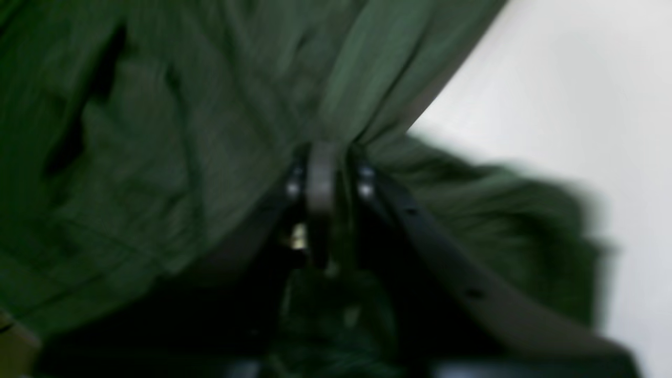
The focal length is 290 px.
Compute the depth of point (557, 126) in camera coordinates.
15.3 centimeters
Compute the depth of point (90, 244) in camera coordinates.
18.0 centimeters
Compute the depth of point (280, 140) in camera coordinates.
16.4 centimeters
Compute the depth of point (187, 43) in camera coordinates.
17.4 centimeters
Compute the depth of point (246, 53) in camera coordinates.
16.7 centimeters
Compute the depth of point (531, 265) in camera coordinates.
14.6 centimeters
